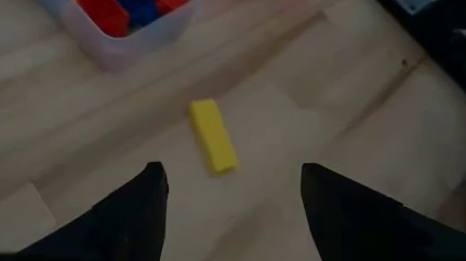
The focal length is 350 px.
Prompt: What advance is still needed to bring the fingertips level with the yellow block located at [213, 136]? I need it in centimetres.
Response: 21.3

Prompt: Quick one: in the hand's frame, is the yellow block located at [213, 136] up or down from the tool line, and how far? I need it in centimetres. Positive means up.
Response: -7.8

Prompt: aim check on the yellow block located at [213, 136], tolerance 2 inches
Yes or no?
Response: No.

